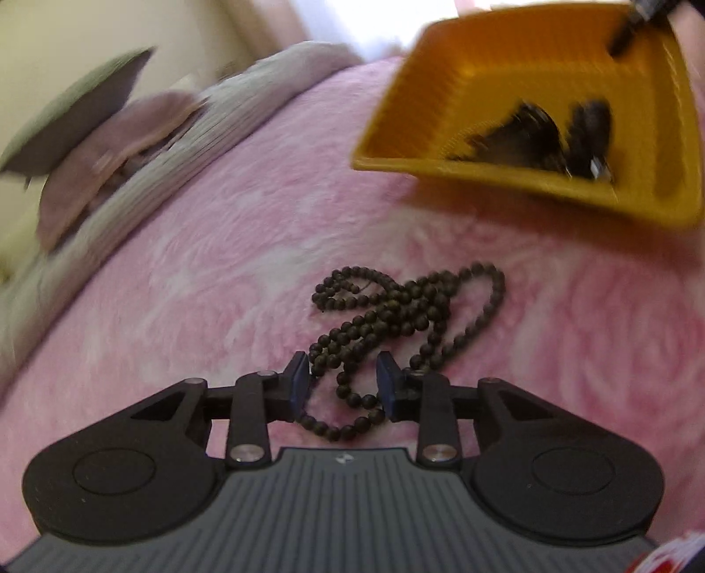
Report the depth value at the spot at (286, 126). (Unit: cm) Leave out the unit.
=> 60.5
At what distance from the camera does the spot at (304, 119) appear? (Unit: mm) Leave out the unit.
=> 589
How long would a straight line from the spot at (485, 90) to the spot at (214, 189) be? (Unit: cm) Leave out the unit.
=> 44.7
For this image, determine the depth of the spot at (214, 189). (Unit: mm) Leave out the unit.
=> 522
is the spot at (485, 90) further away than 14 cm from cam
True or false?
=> True.
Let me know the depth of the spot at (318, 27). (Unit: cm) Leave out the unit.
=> 132.7
